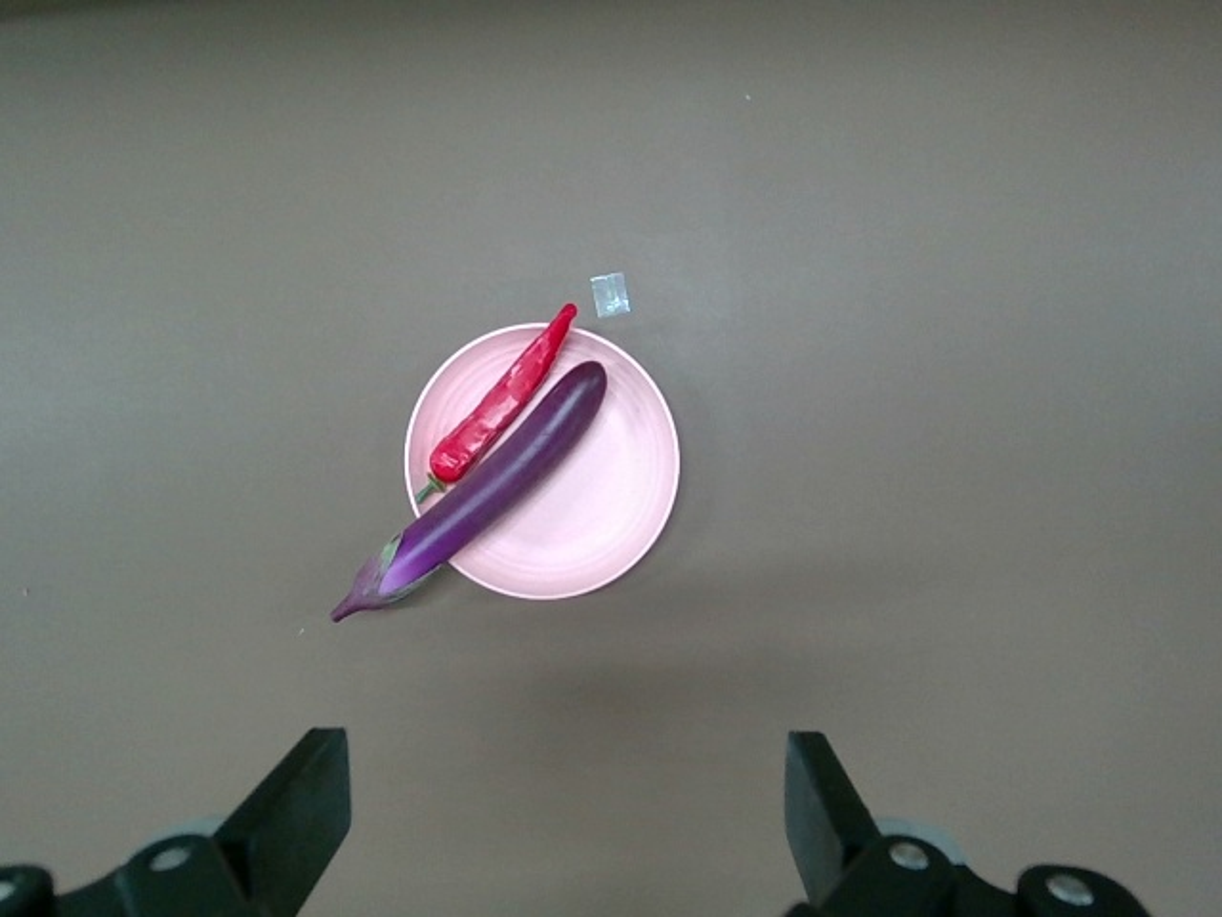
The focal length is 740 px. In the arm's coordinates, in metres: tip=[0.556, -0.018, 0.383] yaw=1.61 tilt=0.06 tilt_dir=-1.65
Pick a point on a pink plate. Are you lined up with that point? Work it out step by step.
Pink plate: at (592, 520)
Spot straight below the gripper: (632, 509)
Gap right in the image ≈ -0.030 m
Gap up in the image ≈ -0.008 m
Image right, in the arm's axes = (cos(yaw), sin(yaw)) = (cos(1.61), sin(1.61)) = (-0.039, 0.999)
Image up, in the arm's axes = (-sin(yaw), cos(yaw)) = (-0.999, -0.039)
Move = gap right × image right + gap up × image up = -0.030 × (-0.039, 0.999) + (-0.008) × (-0.999, -0.039) = (0.009, -0.030) m
Target = tip + move = (0.556, -0.018) + (0.009, -0.030) = (0.565, -0.048) m
Distance to move = √(0.009² + (-0.030)²) = 0.031 m
Lined up (within 0.02 m)? 0.031 ≥ 0.02, so no
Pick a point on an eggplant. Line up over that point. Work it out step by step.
Eggplant: at (545, 438)
Spot straight below the gripper: (632, 509)
Gap right in the image ≈ -0.057 m
Gap up in the image ≈ 0.054 m
Image right, in the arm's axes = (cos(yaw), sin(yaw)) = (cos(1.61), sin(1.61)) = (-0.039, 0.999)
Image up, in the arm's axes = (-sin(yaw), cos(yaw)) = (-0.999, -0.039)
Move = gap right × image right + gap up × image up = -0.057 × (-0.039, 0.999) + 0.054 × (-0.999, -0.039) = (-0.052, -0.059) m
Target = tip + move = (0.556, -0.018) + (-0.052, -0.059) = (0.504, -0.077) m
Distance to move = √((-0.052)² + (-0.059)²) = 0.079 m
Lined up to begin with (within 0.02 m)? 0.079 ≥ 0.02, so no
